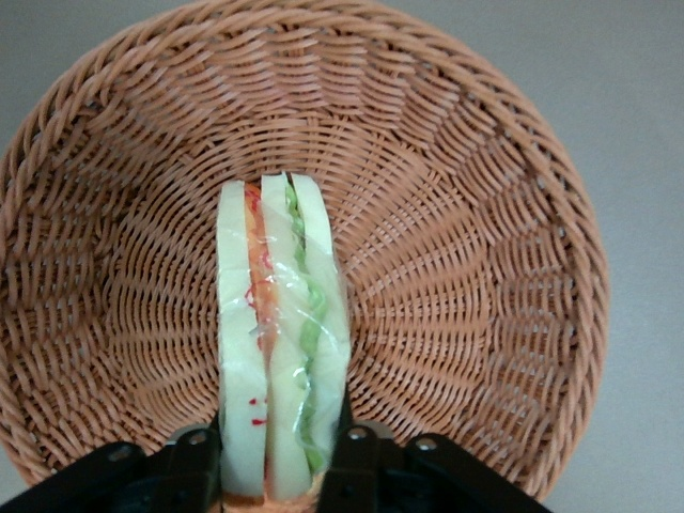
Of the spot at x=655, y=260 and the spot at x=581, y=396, the spot at x=581, y=396 is higher.
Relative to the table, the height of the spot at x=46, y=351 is 4.0 cm.
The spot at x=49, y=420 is 4.7 cm above the table.
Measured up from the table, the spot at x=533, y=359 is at 3.4 cm.
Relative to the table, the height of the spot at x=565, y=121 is 0.0 cm.
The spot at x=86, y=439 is 3.9 cm above the table.
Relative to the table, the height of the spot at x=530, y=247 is 3.5 cm.
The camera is 23.9 cm above the table.
